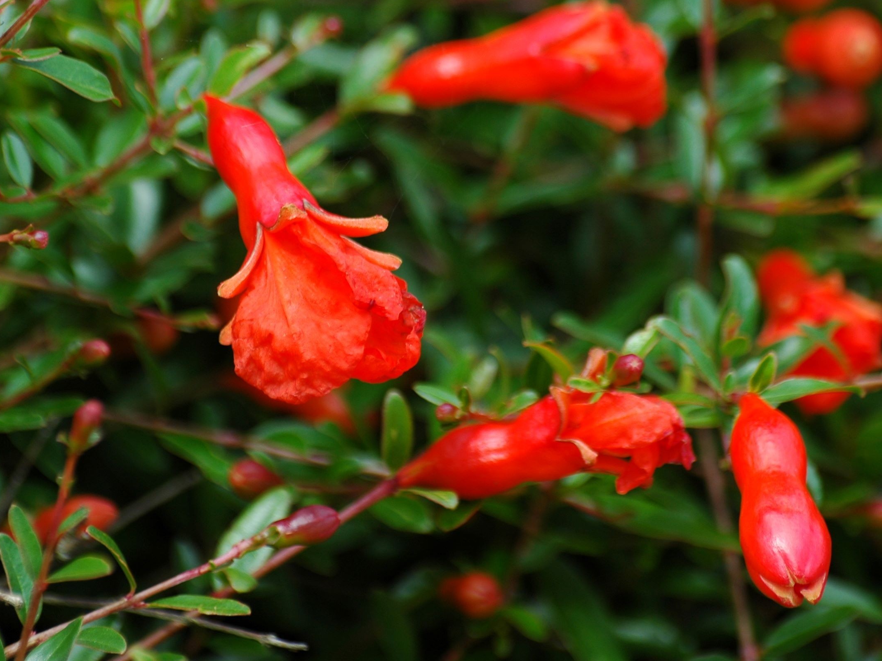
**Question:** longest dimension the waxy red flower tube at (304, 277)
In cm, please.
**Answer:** ~4.6 centimeters.

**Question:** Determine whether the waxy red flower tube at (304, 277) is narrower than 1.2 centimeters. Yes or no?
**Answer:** No.

